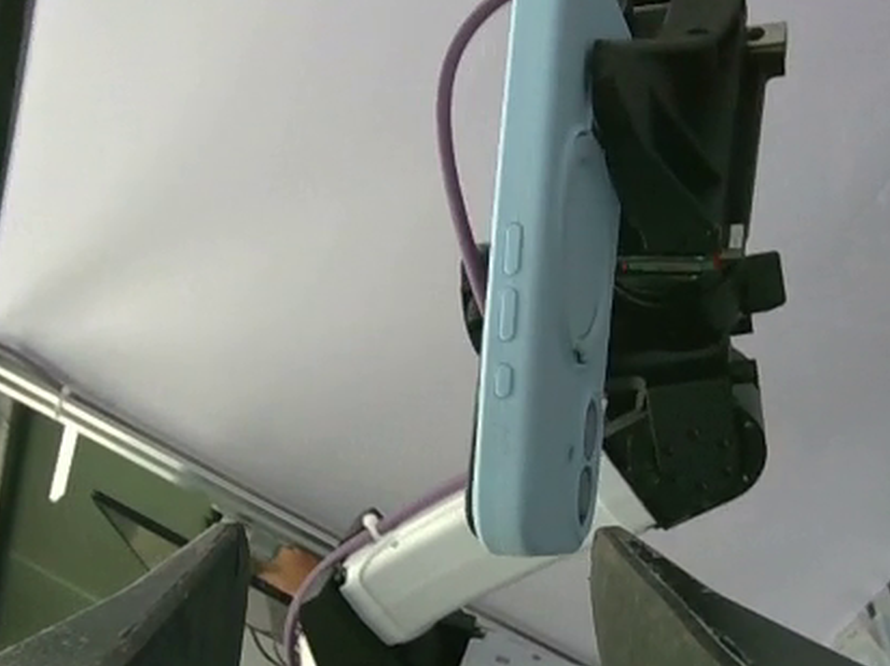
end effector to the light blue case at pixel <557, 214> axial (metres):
0.07
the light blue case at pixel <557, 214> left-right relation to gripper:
right
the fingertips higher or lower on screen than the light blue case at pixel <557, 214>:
lower
